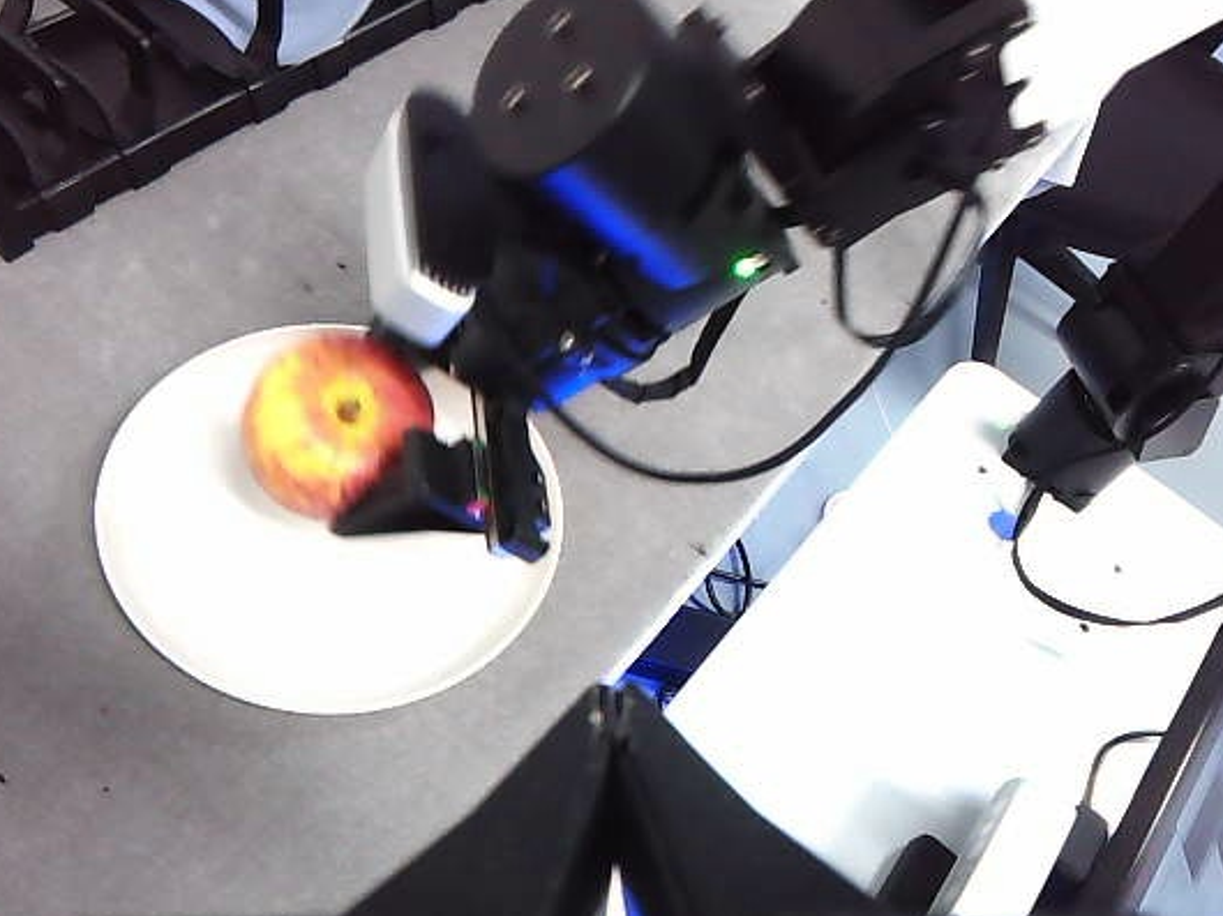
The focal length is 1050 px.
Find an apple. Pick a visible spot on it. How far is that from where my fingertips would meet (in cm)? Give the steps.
Where the fingertips would meet: at (612, 718), depth ≈ 13.3 cm
Apple: at (331, 421), depth ≈ 39.4 cm
Forward = object depth - fingertip depth = 39.4 - 13.3 = 26.1 cm
Right of the fingertips ≈ -10.6 cm
Down from the fingertips ≈ -5.9 cm
Straight-line distance = √(forward² + right² + down²) = √(26.1² + (-10.6)² + (-5.9)²) = 28.8 cm
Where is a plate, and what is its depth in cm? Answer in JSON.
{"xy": [252, 621], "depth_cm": 44.8}
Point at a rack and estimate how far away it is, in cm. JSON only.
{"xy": [19, 114], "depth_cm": 51.9}
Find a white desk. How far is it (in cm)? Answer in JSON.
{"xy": [942, 647], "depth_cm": 53.4}
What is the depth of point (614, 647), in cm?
49.2
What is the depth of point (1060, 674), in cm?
54.3
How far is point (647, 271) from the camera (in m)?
0.310
